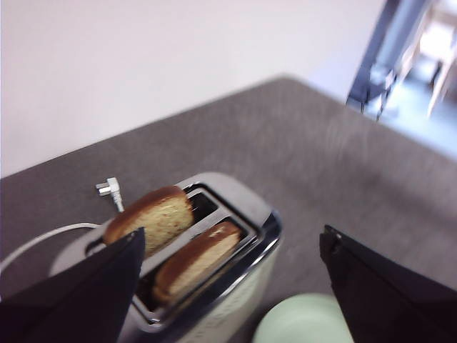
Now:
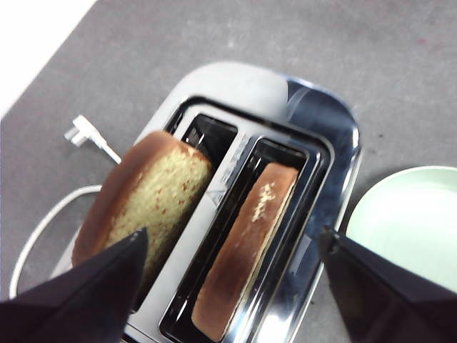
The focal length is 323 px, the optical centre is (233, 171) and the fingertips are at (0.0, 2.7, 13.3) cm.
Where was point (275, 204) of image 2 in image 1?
[223, 235]
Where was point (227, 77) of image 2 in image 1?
[223, 182]
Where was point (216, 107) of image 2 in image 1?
[211, 194]
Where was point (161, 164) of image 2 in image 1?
[174, 201]
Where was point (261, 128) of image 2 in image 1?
[230, 212]
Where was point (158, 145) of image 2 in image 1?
[177, 192]
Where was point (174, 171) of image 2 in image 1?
[177, 210]
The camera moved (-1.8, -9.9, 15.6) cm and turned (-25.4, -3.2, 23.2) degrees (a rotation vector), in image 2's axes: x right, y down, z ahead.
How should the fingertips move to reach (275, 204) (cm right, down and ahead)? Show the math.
Match in image 1: (223, 235)
Lens distortion: small
Corrected for the turn = (223, 235) rotated by (25.4, 3.2, -23.2) degrees = (238, 88)
Disparity in y = 88 - 204 = -116 px
Pixels from centre = 88 - 171 = -83 px
Depth = (focal length × move down - pixels from centre × move ahead) / disparity = (323 × (-9.9) - (-83) × 15.6) / (-116) = (-3197.7 - (-1294.8)) / (-116) = -1902.9 / (-116) = 16.4 cm
Right of the camera = (x - centre x) × depth / focal length = (275 - 233) × 16.4 / 323 = 2.1 cm
Down from the camera = (y - centre y) × depth / focal length = (204 - 171) × 16.4 / 323 = 1.7 cm
From the fingertips = (right, down, depth) - fingertips = (2.1, 1.7, 16.4) - (0.0, 2.7, 13.3) = (2.1, -1.0, 3.1) cm
Between the fingers? no
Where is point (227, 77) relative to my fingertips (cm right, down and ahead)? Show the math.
Match in image 1: (223, 182)
Lens distortion: small
Corrected for the turn = (223, 182) rotated by (25.4, 3.2, -23.2) degrees = (216, 35)
Disparity in y = 35 - 77 = -42 px
Pixels from centre = 35 - 171 = -136 px
Depth = (focal length × move down - pixels from centre × move ahead) / disparity = (323 × (-9.9) - (-136) × 15.6) / (-42) = (-3197.7 - (-2121.6)) / (-42) = -1076.1 / (-42) = 25.6 cm
Right of the camera = (x - centre x) × depth / focal length = (227 - 233) × 25.6 / 323 = -0.5 cm
Down from the camera = (y - centre y) × depth / focal length = (77 - 171) × 25.6 / 323 = -7.5 cm
From the fingertips = (right, down, depth) - fingertips = (-0.5, -7.5, 25.6) - (0.0, 2.7, 13.3) = (-0.5, -10.2, 12.3) cm
Between the fingers? no
